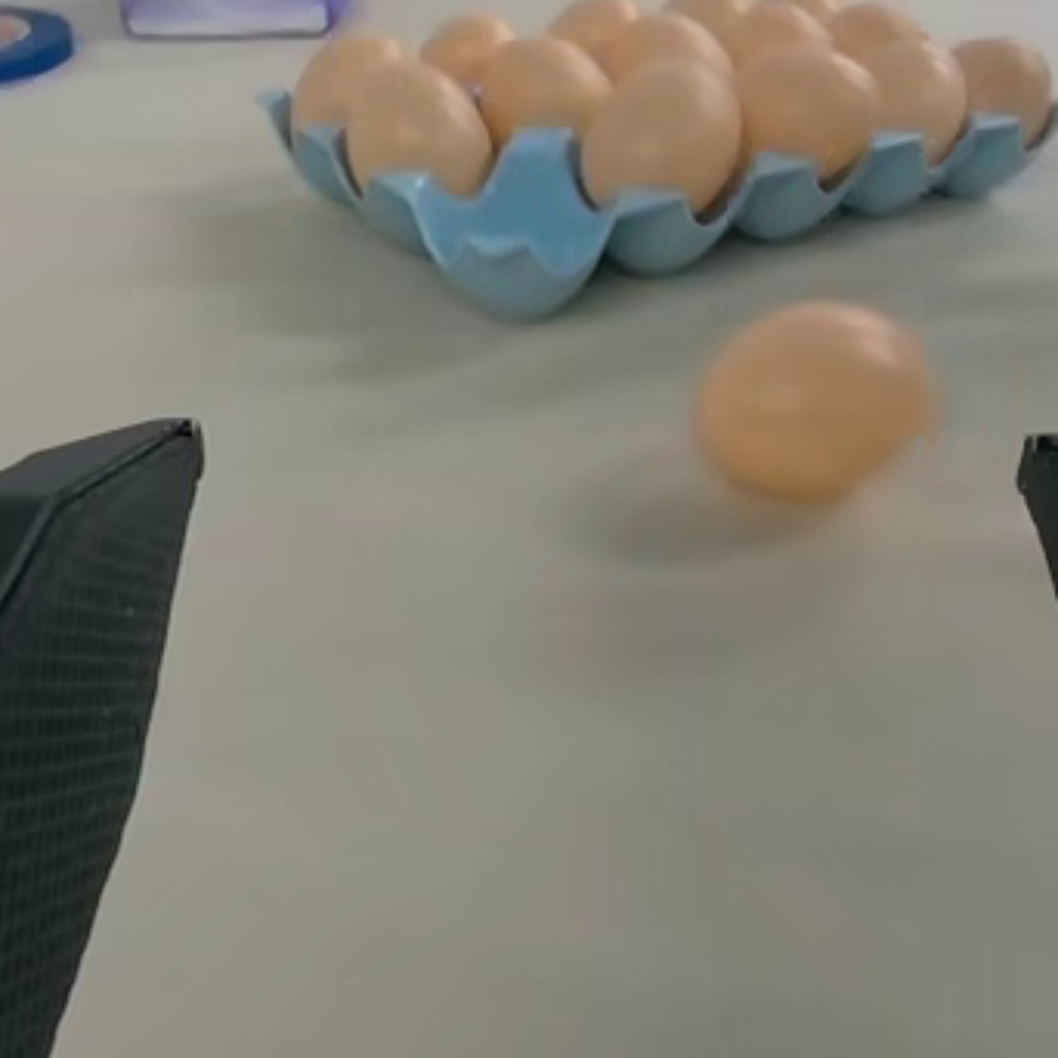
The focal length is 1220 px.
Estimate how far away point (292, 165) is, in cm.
40.0
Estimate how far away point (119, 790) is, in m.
0.083
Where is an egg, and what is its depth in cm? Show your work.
Location: (663, 131)
Edge pixels: (583, 137), (740, 137)
Size in the image = 740 - 583 = 157 px
Actual size: about 4.3 cm
Depth = focal length * actual size / size in the image = 1220 * 4.3 / 157 = 33.4 cm
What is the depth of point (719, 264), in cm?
33.5
